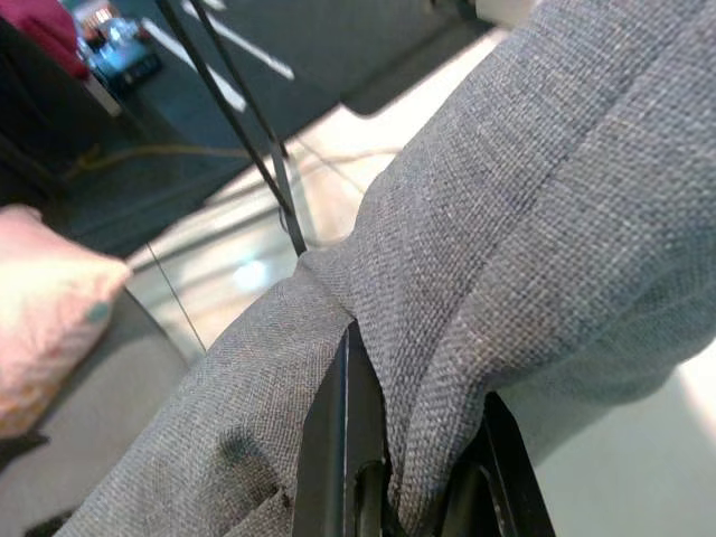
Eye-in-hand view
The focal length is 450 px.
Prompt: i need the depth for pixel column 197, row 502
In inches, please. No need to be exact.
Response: 4 inches

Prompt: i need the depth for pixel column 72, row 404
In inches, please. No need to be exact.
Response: 25 inches

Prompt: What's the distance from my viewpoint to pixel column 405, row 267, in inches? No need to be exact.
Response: 3 inches

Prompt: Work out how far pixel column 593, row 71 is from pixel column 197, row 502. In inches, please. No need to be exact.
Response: 4 inches

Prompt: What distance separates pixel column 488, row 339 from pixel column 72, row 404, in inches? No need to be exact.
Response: 29 inches

